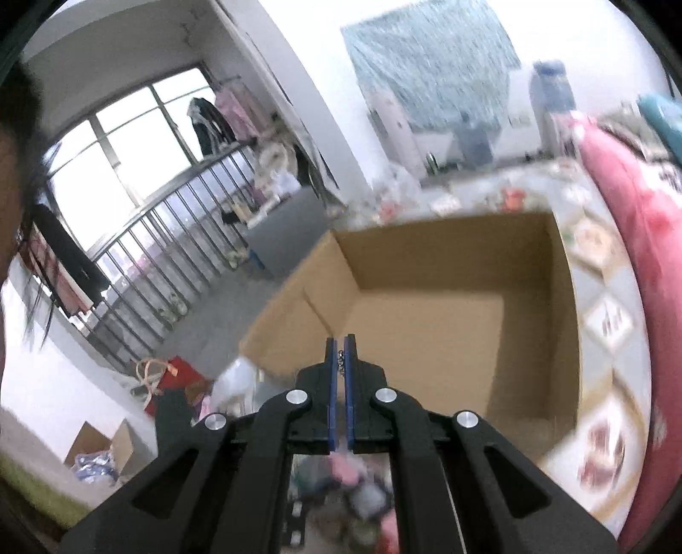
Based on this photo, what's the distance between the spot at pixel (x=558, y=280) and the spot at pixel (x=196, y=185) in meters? They're about 2.78 metres apart.
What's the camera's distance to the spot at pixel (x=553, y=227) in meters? About 0.18 metres from the camera.
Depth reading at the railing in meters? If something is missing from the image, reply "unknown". Looks like 2.11 metres.
